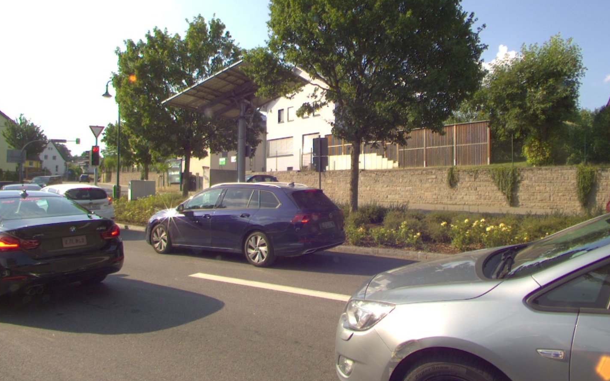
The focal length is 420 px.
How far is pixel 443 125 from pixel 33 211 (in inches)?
413

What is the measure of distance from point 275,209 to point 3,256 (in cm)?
400

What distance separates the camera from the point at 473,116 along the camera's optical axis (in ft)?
84.7

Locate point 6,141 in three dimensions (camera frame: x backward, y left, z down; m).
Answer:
(-60.65, 43.66, -6.89)

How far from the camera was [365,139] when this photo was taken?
1361 centimetres

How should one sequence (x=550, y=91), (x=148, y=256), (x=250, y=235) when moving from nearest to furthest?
(x=250, y=235) < (x=148, y=256) < (x=550, y=91)

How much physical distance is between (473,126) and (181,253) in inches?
828

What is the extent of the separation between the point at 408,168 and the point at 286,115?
17.5 meters

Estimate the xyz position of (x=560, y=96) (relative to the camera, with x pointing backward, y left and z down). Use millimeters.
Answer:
(-18706, -11426, -4061)

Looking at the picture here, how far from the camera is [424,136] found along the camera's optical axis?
27251 millimetres

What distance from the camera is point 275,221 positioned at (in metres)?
7.32

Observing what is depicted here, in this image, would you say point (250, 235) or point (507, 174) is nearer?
point (250, 235)

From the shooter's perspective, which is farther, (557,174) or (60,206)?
(557,174)

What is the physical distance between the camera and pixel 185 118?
61.6 feet

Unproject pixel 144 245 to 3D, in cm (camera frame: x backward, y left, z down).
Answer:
(-1014, 388, 128)

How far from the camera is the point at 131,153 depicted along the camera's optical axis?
2865 cm

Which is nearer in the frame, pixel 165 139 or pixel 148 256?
pixel 148 256

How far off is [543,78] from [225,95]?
15979 millimetres

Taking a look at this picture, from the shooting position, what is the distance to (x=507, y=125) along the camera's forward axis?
72.7 feet

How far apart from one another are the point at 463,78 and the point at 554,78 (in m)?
15.1

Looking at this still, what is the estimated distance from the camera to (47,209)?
553cm

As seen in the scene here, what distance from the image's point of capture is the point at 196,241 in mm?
8230

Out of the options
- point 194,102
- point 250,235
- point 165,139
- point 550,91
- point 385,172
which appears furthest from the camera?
point 385,172
